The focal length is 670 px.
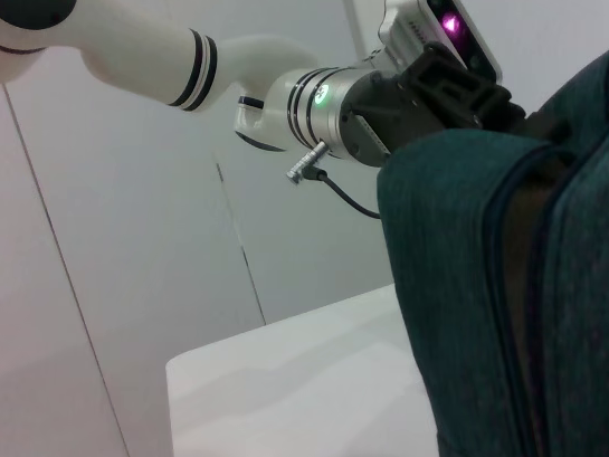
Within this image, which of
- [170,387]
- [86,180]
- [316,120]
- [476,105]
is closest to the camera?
[476,105]

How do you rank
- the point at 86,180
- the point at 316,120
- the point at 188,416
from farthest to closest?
1. the point at 86,180
2. the point at 188,416
3. the point at 316,120

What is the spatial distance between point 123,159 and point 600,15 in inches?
40.74

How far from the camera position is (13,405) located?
1550 millimetres

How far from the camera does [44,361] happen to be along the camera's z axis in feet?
5.054

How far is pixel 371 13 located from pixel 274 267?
594 millimetres

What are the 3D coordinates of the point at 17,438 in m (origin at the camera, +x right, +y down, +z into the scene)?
(-0.645, 0.473, 1.565)

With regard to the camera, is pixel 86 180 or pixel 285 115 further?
pixel 86 180

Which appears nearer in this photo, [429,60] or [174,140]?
[429,60]

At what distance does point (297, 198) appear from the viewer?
1530 millimetres

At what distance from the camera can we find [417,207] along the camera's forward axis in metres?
0.204

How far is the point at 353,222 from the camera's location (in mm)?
1541

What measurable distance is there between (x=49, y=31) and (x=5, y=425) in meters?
1.365

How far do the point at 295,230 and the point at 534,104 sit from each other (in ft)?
2.386

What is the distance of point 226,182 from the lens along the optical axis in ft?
4.978

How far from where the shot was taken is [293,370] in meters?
0.619

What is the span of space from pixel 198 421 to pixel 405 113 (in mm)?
330

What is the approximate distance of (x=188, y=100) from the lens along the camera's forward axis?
1.664 ft

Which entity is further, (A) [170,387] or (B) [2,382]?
(B) [2,382]

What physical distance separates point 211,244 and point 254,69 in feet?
3.434

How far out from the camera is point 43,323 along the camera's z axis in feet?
5.008

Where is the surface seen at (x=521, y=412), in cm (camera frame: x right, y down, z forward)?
(5.9, 5.0, 18.5)

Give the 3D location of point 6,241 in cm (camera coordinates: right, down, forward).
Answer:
(-64.1, 2.9, 149.1)
